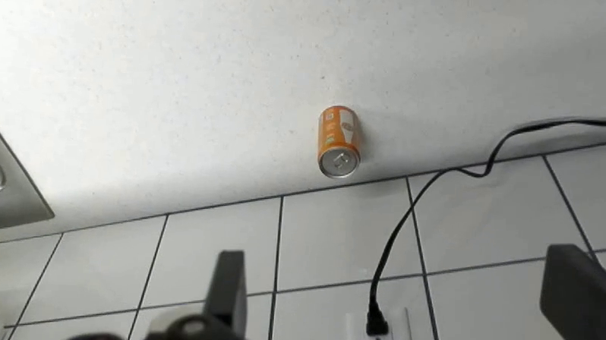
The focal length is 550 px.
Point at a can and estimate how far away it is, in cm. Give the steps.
Pixel: (336, 120)
Opposite edges: (318, 141), (358, 141)
Size in the image = 358 - 318 = 40 px
Actual size ≈ 5.3 cm
Distance from the camera = focal length · actual size / size in the image = 550 · 5.3 / 40 = 72.9 cm
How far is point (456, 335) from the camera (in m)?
0.639
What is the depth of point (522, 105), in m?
0.785
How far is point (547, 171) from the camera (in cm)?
81.1
